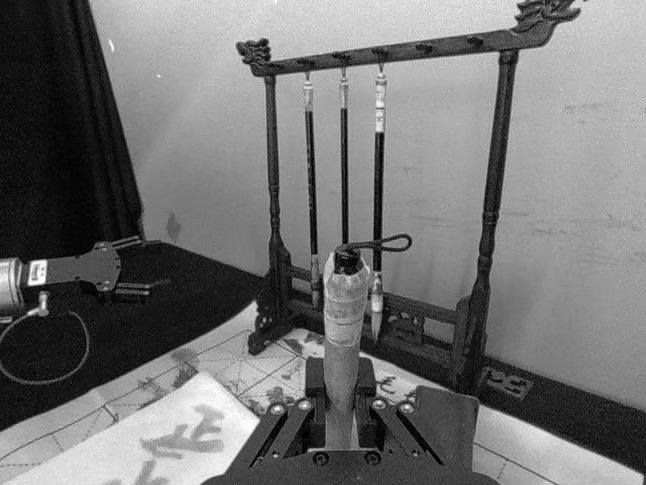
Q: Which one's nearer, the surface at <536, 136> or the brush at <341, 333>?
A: brush at <341, 333>
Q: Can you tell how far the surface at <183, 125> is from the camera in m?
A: 0.794
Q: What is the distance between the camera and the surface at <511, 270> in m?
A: 0.444
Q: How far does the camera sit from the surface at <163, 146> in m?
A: 0.867
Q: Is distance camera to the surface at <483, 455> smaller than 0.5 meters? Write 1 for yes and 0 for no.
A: 1
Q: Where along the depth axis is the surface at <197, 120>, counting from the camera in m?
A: 0.759
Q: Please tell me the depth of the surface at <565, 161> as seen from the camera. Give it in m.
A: 0.381
